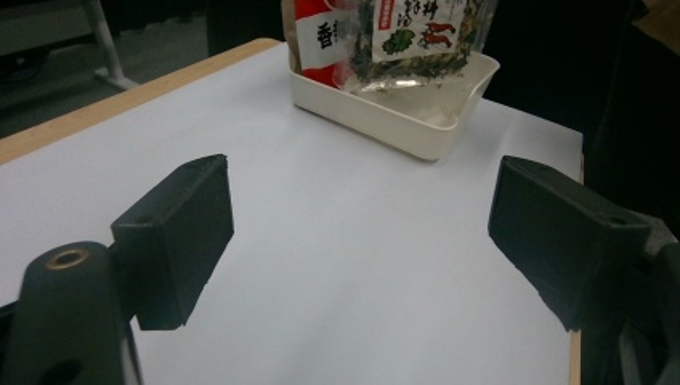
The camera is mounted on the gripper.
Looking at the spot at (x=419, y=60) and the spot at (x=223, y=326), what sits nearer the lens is the spot at (x=223, y=326).
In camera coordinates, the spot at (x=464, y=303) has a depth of 27.6 cm.
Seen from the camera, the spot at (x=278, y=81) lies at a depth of 51.6 cm.
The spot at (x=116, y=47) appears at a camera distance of 193.6 cm.
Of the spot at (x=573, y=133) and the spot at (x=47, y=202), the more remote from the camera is the spot at (x=573, y=133).
